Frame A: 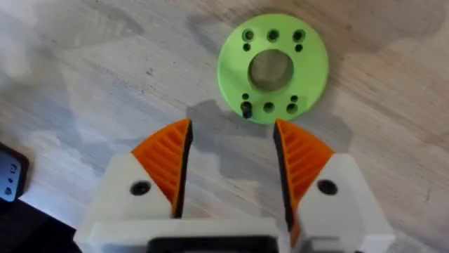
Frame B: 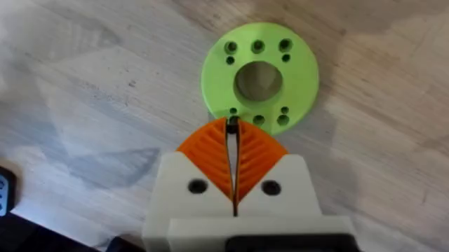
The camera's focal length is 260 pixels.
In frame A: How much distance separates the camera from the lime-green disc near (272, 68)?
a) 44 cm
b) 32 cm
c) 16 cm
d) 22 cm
d
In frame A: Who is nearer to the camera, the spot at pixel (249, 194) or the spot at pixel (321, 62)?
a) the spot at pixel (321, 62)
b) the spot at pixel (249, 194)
a
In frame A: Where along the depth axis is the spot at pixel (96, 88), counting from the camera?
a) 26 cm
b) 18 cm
a
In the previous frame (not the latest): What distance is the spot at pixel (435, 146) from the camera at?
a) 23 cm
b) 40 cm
a
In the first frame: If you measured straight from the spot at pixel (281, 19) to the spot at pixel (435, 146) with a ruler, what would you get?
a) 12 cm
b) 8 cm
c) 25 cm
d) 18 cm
d
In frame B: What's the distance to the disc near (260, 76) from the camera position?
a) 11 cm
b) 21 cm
b
